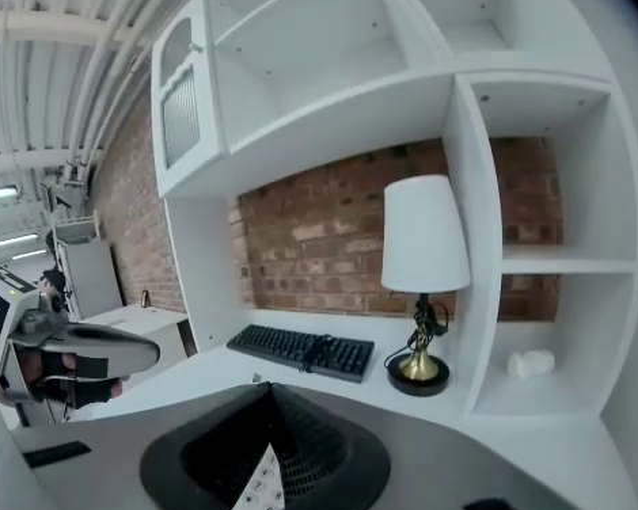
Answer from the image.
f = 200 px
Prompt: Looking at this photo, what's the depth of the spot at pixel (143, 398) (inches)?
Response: The depth is 12 in.

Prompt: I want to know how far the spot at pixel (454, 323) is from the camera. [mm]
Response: Approximately 451 mm.

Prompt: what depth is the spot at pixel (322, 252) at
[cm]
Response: Roughly 67 cm.

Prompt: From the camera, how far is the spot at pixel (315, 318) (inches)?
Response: Roughly 24 in from the viewpoint.

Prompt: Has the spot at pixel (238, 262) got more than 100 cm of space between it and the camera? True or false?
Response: False.

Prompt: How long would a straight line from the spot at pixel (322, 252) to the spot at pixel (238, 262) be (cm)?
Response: It comes to 39 cm.

